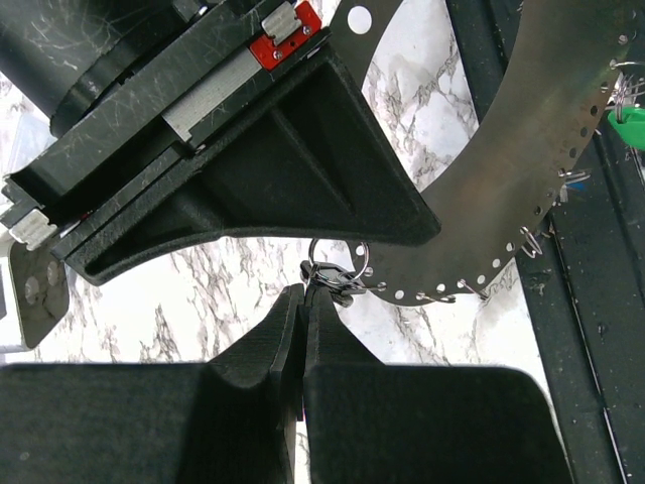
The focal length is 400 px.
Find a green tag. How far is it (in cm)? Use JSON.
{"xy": [630, 130], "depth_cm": 27.5}
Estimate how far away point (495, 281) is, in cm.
31.2
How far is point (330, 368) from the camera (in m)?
0.03
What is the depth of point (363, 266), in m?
0.16
